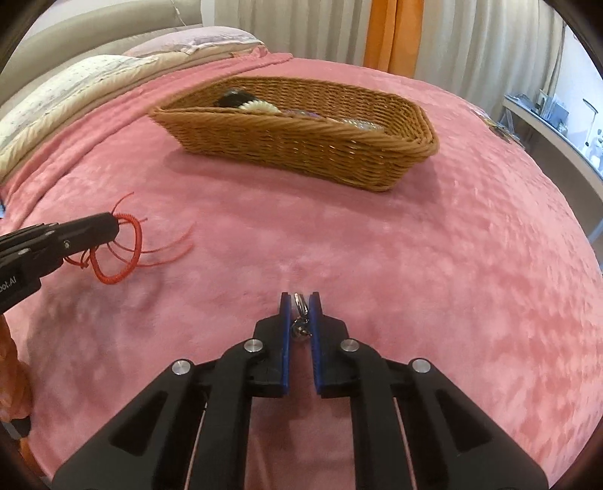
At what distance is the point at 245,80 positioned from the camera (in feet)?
0.95

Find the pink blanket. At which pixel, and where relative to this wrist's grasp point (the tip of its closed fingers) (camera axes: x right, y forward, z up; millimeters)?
(415,245), offset (83, 28, 36)

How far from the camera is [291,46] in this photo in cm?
141.7

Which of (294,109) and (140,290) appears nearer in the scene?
(140,290)

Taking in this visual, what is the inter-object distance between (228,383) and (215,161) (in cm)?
21.5

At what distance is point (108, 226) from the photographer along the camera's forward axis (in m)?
0.11

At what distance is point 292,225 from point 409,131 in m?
0.17

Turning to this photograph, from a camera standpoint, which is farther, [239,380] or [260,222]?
[260,222]

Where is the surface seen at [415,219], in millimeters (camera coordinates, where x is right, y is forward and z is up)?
(95, 175, 21)

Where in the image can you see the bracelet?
[124, 260]

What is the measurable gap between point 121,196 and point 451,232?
12.34 inches

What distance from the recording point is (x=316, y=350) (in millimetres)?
81

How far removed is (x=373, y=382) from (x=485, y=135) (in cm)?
69.4

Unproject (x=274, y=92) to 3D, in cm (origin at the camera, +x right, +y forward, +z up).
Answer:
(-3.9, 28.9, 22.5)

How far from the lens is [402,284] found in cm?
13.6

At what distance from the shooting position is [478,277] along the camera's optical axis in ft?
0.46

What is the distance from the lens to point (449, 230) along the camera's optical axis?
169 mm

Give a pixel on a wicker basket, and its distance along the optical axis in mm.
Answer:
(302,150), 178 mm

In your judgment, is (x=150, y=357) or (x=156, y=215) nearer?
(x=150, y=357)

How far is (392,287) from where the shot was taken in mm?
134
